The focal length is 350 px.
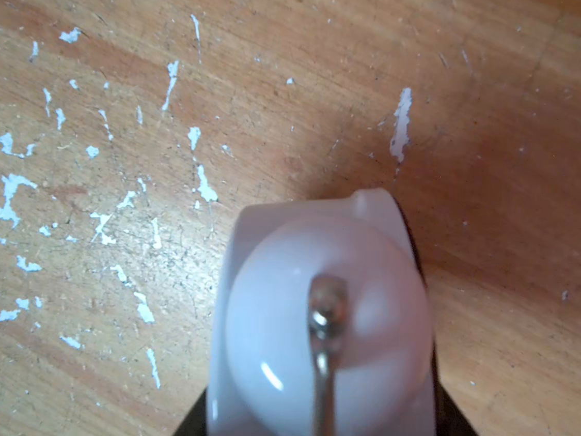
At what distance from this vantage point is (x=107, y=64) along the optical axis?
0.163m

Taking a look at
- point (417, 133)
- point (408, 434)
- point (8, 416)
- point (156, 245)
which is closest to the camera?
point (408, 434)

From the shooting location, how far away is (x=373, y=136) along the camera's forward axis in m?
0.141

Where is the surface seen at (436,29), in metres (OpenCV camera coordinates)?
(0.059, -0.071, 0.129)

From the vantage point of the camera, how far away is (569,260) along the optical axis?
0.433 feet

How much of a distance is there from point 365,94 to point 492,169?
59 millimetres

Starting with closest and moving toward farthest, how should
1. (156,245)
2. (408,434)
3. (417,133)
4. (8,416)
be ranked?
(408,434) < (417,133) < (156,245) < (8,416)

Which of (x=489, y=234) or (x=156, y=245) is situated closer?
(x=489, y=234)

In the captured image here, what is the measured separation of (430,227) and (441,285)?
2.4 centimetres

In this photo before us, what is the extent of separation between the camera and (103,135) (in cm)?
17.0

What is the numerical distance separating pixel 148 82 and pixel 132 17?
27mm

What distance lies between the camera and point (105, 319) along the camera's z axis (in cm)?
18.6

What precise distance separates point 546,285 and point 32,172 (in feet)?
0.788

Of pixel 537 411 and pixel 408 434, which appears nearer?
pixel 408 434

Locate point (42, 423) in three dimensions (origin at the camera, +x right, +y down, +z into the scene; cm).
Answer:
(-13.0, 10.0, 20.6)

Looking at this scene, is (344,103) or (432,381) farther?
(344,103)

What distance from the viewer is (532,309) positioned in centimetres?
13.8

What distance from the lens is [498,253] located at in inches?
5.43

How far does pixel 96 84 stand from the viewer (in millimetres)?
166

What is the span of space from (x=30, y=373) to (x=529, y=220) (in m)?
0.253

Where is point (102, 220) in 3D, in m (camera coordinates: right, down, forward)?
(-0.089, 0.000, 0.177)

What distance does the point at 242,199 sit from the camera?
15.9 cm

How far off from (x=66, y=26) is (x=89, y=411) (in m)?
0.178
